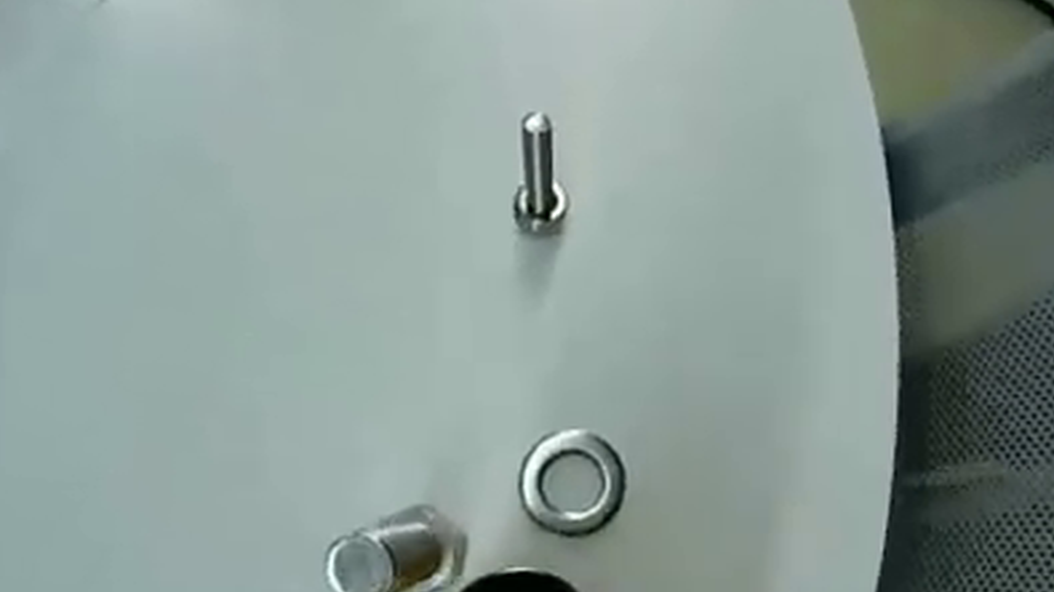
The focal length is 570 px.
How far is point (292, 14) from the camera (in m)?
0.274
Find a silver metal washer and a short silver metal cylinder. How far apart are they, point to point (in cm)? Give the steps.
Silver metal washer: at (561, 444), depth ~ 20.2 cm
Short silver metal cylinder: at (406, 550), depth ~ 14.6 cm
Gap across the image ~ 5.2 cm
Depth gap = 20.2 - 14.6 = 5.6 cm
Distance = sqrt(gap across the image**2 + depth gap**2) = sqrt(5.2**2 + 5.6**2) = 7.6 cm
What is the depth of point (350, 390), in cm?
21.5
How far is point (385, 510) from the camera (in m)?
0.203
